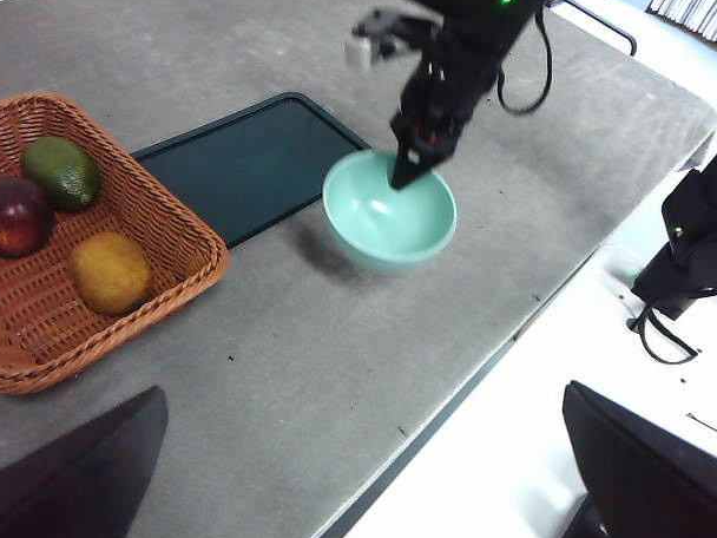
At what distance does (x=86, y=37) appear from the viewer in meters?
0.711

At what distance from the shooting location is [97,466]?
0.096 metres

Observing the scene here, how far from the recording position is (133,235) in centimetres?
50.9

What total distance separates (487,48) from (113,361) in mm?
383

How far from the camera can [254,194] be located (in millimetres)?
584

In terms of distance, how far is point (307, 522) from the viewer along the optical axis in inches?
15.46

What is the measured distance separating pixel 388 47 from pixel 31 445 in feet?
1.304

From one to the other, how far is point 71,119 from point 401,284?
361 millimetres

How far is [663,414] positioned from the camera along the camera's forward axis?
0.498 metres

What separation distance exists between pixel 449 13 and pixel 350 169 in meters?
0.171

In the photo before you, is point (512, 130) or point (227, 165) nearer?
point (227, 165)

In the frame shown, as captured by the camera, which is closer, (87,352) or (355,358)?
(87,352)

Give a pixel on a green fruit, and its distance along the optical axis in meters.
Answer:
(63, 174), 0.482 meters

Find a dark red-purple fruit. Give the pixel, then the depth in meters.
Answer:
[13, 216], 0.443 meters

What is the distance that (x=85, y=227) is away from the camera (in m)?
0.509

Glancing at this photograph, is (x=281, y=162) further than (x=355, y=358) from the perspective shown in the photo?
Yes

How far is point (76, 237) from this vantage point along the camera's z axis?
1.640ft

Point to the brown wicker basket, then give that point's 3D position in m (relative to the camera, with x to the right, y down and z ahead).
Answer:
(206, 263), at (-0.126, -0.004, 0.450)

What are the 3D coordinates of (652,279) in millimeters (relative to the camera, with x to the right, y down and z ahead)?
(310, 11, 562)

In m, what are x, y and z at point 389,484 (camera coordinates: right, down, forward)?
(0.025, 0.171, 0.426)

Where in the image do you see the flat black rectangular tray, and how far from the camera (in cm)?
(254, 163), 61.4 cm
